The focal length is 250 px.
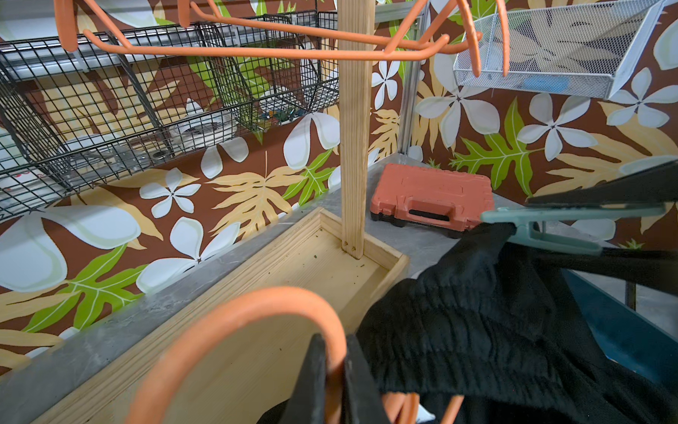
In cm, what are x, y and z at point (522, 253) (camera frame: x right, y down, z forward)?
(11.3, 2.4, 16.1)

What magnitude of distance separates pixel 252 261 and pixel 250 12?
41.5 centimetres

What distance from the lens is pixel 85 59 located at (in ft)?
1.000

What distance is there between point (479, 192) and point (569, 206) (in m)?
0.511

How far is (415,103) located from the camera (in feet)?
2.733

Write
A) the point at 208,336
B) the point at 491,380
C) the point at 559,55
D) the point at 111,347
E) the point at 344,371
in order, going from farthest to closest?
the point at 559,55
the point at 111,347
the point at 491,380
the point at 344,371
the point at 208,336

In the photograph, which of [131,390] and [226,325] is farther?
[131,390]

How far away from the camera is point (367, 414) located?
0.203ft

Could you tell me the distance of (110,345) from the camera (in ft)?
1.403

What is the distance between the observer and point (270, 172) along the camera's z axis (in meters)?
0.606

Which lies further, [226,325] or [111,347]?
[111,347]

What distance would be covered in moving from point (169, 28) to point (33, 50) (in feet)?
0.489

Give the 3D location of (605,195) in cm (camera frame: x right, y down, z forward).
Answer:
(13.3, -0.8, 13.1)

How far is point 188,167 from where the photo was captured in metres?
0.476

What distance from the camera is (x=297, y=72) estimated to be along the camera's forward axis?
540 mm

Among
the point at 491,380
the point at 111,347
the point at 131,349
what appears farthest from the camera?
the point at 111,347

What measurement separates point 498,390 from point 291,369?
35.6 cm

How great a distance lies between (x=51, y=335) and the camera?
1.451 feet

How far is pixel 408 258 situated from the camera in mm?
478

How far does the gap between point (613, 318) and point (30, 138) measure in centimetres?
84.6

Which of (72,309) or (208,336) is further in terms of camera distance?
(72,309)

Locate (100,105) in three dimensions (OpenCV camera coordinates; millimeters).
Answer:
(-345, -145, 353)

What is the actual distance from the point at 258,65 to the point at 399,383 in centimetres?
52.8
